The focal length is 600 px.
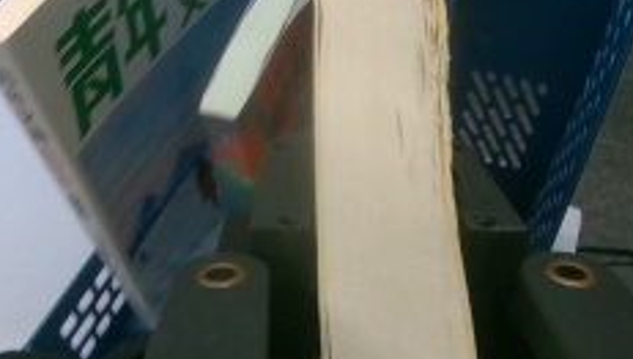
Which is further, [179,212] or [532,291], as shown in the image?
[179,212]

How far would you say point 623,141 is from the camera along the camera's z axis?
51.76 inches

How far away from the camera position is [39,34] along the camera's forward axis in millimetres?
237

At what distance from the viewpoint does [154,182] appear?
35.4 cm

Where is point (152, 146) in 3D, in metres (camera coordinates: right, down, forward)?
(-0.094, -0.019, 0.339)

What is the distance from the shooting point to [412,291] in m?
0.074

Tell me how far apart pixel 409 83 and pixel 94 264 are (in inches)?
13.13

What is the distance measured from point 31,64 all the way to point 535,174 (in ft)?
1.105

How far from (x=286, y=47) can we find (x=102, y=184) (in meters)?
0.125

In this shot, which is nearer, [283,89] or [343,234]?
[343,234]

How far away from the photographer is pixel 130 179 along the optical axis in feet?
1.082

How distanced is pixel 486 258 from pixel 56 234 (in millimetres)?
465

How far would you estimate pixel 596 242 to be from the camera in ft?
3.872

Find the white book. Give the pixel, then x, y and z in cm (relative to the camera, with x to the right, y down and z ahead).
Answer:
[124,26], at (-9.4, -7.5, 28.6)

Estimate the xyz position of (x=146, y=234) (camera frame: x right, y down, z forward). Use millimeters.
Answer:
(-103, 33, 363)

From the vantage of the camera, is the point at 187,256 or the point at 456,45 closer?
the point at 456,45

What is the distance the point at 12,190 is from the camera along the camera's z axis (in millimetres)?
507

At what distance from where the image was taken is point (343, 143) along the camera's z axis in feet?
0.260
